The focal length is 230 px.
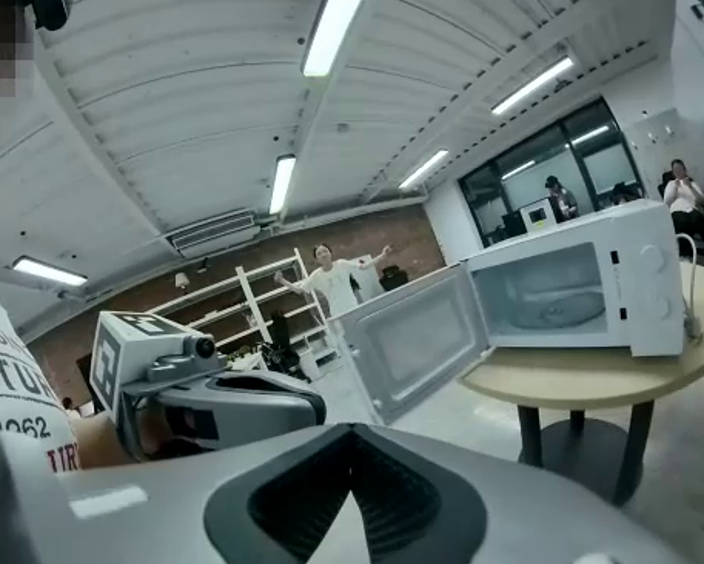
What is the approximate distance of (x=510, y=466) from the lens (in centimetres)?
5.2

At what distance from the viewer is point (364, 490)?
79 millimetres

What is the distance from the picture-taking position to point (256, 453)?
66 millimetres

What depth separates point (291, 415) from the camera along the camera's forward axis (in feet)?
0.375

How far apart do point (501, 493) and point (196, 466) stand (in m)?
0.095

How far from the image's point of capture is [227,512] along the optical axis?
3.8 centimetres

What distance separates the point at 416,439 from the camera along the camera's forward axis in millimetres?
79

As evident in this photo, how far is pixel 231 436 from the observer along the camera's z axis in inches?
4.25

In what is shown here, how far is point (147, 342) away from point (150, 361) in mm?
15

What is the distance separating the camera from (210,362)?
0.594 ft

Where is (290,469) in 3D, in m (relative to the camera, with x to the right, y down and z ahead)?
(-0.021, 0.060, 0.060)

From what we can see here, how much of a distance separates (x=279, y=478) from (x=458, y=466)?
58mm

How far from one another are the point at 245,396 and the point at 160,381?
3.09 inches

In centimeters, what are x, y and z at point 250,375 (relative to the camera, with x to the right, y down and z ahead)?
(-8.1, 7.1, 16.5)

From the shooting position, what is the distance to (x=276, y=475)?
0.055m

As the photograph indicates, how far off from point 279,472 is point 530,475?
0.262 ft

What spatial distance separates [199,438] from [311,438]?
94 millimetres

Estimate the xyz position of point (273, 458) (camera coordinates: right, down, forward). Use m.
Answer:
(-0.028, 0.059, 0.064)
